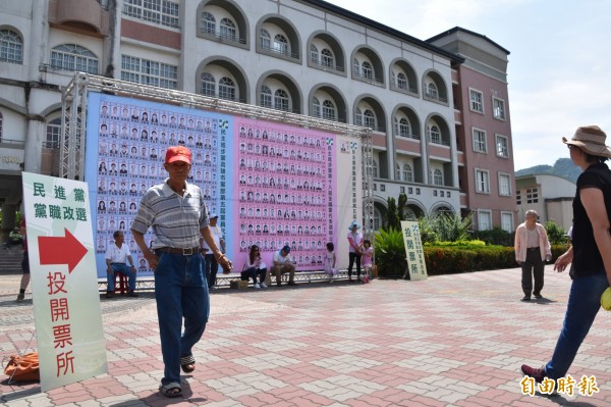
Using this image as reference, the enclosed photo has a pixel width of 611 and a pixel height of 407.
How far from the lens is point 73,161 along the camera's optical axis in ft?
31.1

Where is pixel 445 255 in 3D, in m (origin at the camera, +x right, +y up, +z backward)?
(5.29, -1.96, -17.22)

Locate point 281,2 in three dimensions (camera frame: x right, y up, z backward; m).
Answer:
(-1.36, 11.38, -25.84)

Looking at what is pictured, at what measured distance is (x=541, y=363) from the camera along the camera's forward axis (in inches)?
157

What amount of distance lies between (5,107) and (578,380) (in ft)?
72.2

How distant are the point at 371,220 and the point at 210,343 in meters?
10.4

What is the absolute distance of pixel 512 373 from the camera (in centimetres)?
372

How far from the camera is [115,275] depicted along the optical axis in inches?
383

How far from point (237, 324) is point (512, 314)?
161 inches

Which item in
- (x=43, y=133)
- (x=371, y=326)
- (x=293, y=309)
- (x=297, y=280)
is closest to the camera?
(x=371, y=326)

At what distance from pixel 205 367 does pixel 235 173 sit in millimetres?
7846

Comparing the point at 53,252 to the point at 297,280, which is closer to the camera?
the point at 53,252

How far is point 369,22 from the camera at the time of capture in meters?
29.6

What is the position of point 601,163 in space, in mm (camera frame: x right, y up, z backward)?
(2019, 271, -3109)

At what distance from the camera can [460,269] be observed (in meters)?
17.7

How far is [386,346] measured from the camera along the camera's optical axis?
15.7 ft

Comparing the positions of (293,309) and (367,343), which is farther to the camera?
(293,309)

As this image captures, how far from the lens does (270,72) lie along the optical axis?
82.2 ft

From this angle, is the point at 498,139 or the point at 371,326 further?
the point at 498,139

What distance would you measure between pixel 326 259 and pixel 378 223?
1762 cm

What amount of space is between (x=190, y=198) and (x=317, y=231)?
9383 mm

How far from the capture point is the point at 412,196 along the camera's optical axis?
101 ft

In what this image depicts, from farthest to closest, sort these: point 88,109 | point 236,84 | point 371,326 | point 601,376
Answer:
point 236,84 → point 88,109 → point 371,326 → point 601,376
